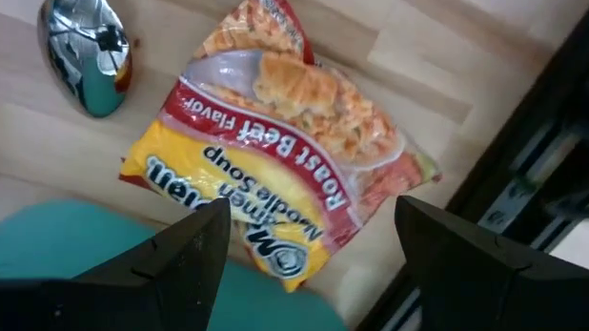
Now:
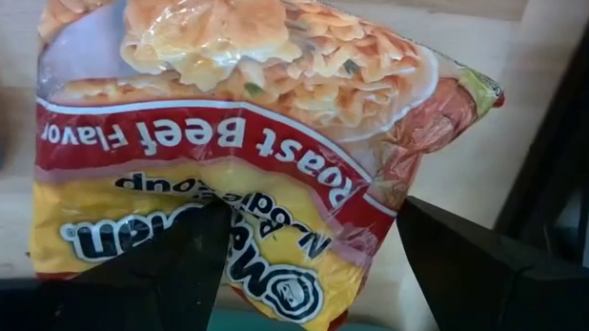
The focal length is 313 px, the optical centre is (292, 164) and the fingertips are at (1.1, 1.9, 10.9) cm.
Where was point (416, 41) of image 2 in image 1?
[397, 126]
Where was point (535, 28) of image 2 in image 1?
[469, 130]
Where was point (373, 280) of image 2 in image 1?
[329, 266]
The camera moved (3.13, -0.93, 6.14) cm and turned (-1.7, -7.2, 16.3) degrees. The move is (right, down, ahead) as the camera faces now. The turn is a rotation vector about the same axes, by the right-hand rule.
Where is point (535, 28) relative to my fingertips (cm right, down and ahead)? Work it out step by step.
In image 1: (469, 130)
Lens distortion: small
Corrected for the turn = (469, 130) rotated by (1.7, 7.2, -16.3) degrees = (506, 59)
Shift in y = 59 − 28 = 31 px
Pixels from centre = 59 − 164 = -105 px
Depth = (focal length × move down − pixels from centre × move ahead) ÷ shift = (313 × (-0.93) − (-105) × 6.14) ÷ 31 = (-291.09 − (-644.7)) ÷ 31 = 353.61 ÷ 31 = 11.4 cm
Right of the camera ≈ 9.0 cm
Down from the camera ≈ -5.0 cm
Offset = (right, down, depth) − fingertips = (9.0, -5.0, 11.4) − (1.1, 1.9, 10.9) = (7.9, -6.9, 0.5) cm
Would closing now pinch that exact spot? no
